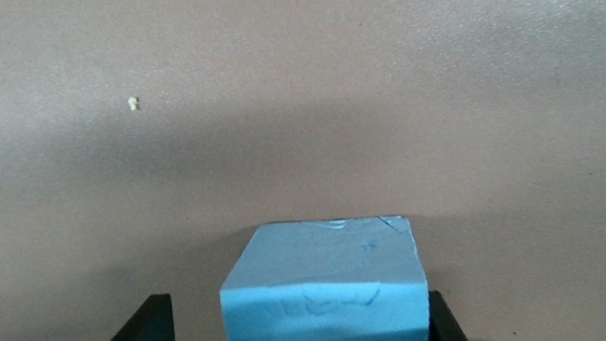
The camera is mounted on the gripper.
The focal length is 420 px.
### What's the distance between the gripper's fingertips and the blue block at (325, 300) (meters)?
Approx. 0.052 metres

